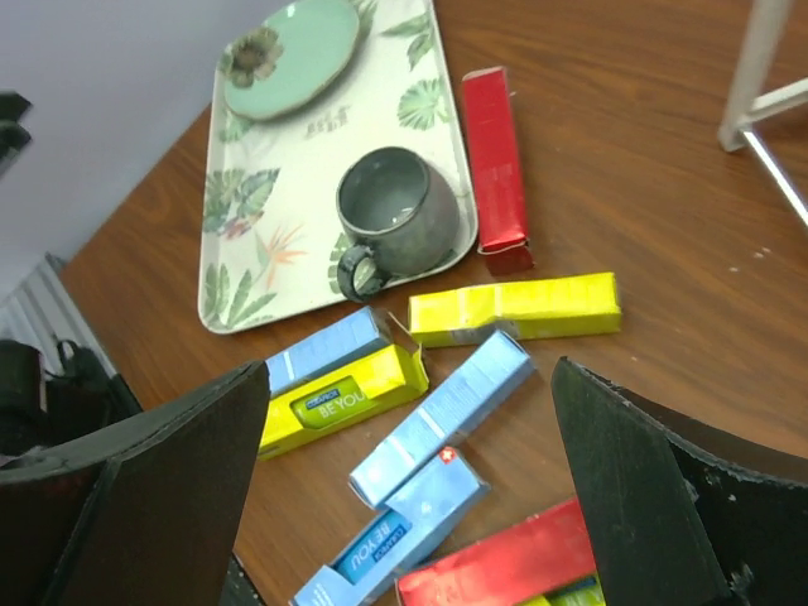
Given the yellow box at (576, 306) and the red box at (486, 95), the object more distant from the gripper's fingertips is the red box.
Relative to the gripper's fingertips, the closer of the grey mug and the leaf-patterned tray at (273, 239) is the grey mug.
